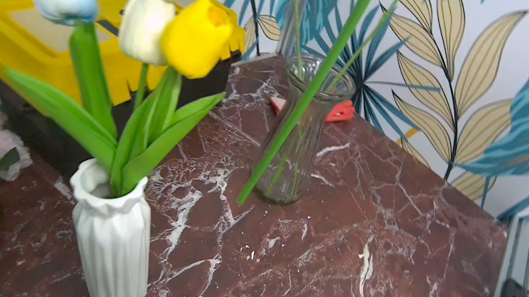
Q: If arms enter from the left and right edges of the photo and the nearer arm always does the grasp, should the left arm take the white vase?
A: no
B: yes
A: B
Q: Of the right or left border of the picture, which does the white vase sit away from?
A: left
B: right
A: B
